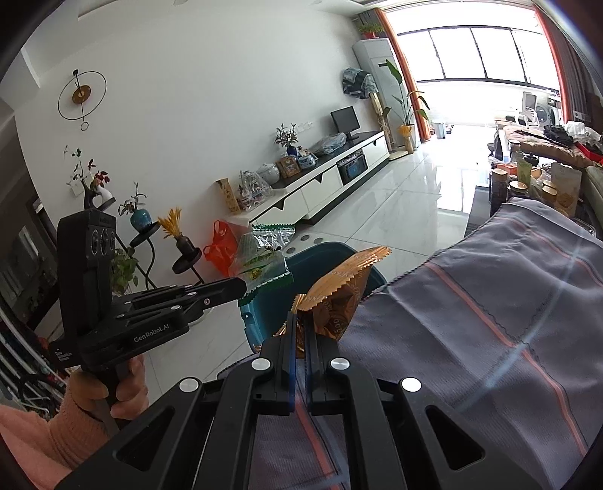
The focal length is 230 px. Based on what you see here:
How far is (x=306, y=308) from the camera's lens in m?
0.12

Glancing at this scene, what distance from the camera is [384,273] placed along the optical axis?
120.8cm

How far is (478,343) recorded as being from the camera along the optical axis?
12.2cm

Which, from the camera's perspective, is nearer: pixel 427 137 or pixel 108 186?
pixel 108 186

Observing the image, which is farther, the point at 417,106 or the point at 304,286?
the point at 417,106

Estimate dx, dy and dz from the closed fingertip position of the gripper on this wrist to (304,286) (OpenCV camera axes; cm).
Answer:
(1.2, 1.4, 30.5)

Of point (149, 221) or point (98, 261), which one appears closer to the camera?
point (98, 261)

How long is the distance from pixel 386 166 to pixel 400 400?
280.2 centimetres

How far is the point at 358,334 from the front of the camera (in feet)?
0.57

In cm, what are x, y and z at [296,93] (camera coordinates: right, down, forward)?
(-1.5, -162.1, 183.9)

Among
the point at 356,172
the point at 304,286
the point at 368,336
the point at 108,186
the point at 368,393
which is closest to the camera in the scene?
the point at 368,393

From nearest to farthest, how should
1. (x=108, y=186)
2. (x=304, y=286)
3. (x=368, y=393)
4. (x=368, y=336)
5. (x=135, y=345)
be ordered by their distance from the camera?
(x=368, y=393) < (x=135, y=345) < (x=368, y=336) < (x=304, y=286) < (x=108, y=186)

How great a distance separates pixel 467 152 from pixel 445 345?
3.11 m

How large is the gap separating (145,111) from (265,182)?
1110 millimetres

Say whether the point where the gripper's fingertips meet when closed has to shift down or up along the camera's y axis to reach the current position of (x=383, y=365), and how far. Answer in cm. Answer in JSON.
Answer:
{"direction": "down", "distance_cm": 3.8}

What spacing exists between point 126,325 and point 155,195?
1.56m

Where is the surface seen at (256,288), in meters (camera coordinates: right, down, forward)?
(-0.038, 0.026, 0.205)

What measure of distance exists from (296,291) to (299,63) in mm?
2464

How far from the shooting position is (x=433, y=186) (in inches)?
69.30

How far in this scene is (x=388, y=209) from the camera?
171.3cm

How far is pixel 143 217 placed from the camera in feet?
3.67

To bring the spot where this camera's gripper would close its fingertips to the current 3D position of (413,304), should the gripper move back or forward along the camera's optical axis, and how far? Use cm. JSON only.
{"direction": "forward", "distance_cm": 4.5}

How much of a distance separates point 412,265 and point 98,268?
1307mm

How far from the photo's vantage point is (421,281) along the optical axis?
187mm

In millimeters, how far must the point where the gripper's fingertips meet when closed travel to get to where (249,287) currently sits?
89

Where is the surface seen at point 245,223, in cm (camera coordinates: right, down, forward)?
(-35.7, -24.7, 153.2)

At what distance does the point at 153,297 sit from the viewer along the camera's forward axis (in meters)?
0.18
